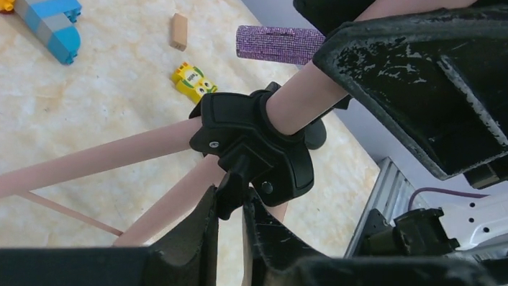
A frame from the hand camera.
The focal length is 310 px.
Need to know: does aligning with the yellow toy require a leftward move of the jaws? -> yes
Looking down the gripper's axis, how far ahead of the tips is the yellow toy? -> 33.0 cm
